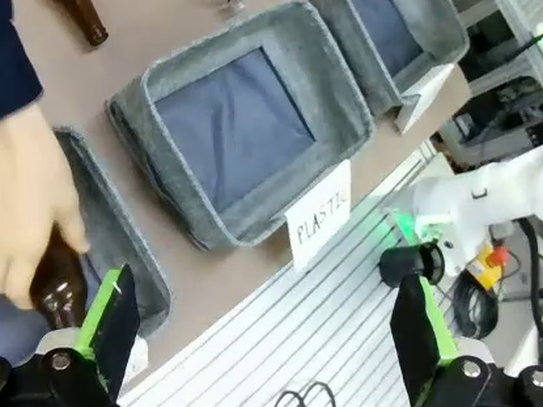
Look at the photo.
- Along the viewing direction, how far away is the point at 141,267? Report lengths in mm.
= 466
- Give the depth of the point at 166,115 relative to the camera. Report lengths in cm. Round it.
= 57
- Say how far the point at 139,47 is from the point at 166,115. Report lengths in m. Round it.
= 0.10
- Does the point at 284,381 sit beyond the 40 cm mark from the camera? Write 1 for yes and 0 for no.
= 1
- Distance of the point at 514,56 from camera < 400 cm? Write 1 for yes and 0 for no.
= 1
